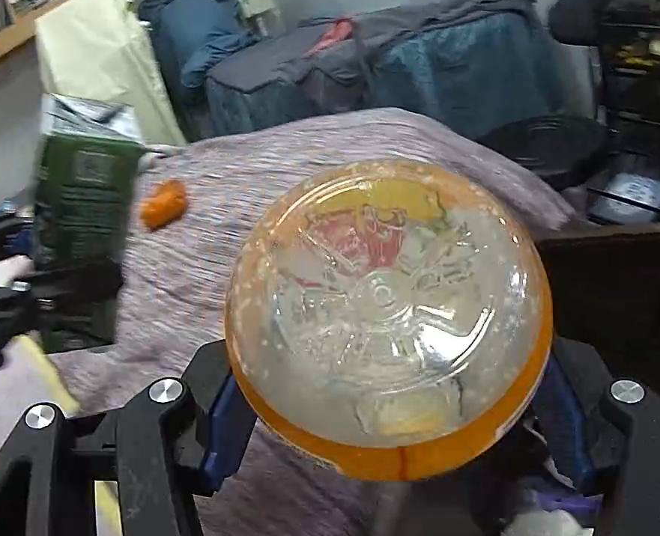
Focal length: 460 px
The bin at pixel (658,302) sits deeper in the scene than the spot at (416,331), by 21.2 centimetres.
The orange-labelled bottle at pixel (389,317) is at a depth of 8.8 centimetres.
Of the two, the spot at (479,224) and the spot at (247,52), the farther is the spot at (247,52).
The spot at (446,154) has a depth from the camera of 39.2 centimetres.
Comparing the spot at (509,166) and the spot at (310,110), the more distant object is the spot at (310,110).
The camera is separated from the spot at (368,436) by 8.1 centimetres.
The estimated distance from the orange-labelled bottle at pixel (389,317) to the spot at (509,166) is 39.9 centimetres.
